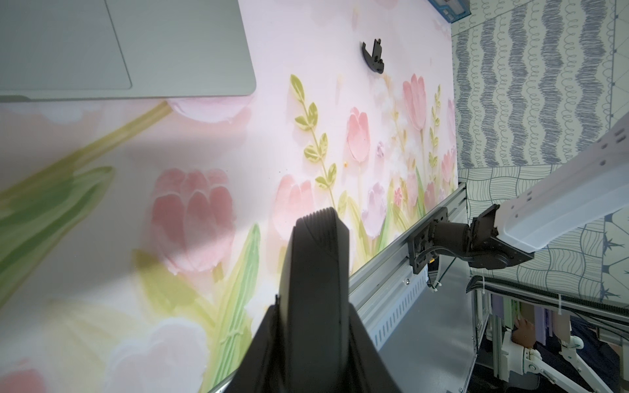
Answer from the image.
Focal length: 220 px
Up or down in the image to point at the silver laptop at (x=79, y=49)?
up
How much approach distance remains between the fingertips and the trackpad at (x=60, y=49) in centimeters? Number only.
6.8
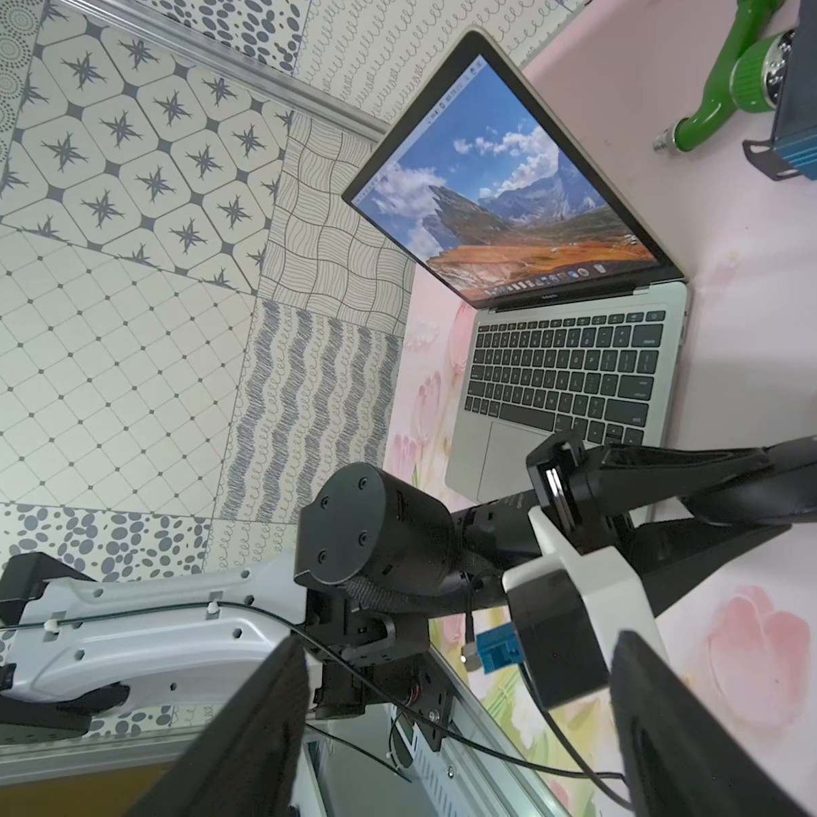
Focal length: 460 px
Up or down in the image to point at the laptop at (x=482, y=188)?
up
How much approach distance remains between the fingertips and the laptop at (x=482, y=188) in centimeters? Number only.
32.1
